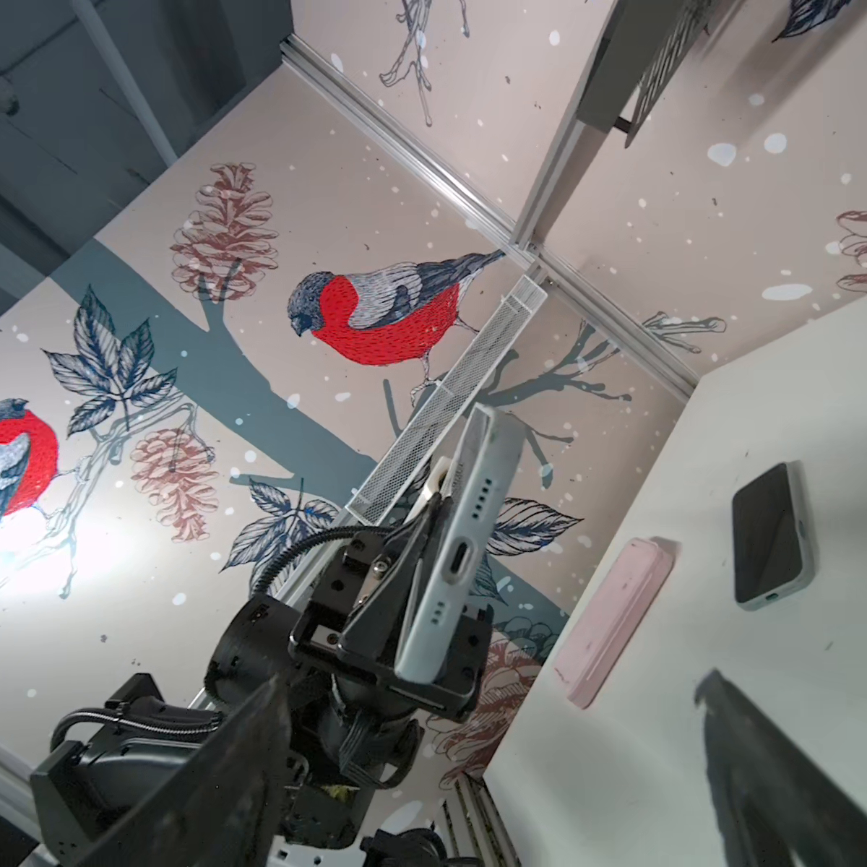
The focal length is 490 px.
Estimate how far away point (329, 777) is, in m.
0.309
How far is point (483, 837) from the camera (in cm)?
58.4
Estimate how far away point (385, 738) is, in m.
0.282
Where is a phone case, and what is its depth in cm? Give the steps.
Location: (602, 630)
Edge pixels: (586, 606), (632, 634)
Size in the image = √((632 − 586)² + (634 − 606)²) = 54 px
Physical size ≈ 6.8 cm
Depth = focal length × physical size / size in the image = 490 × 6.8 / 54 = 61.7 cm
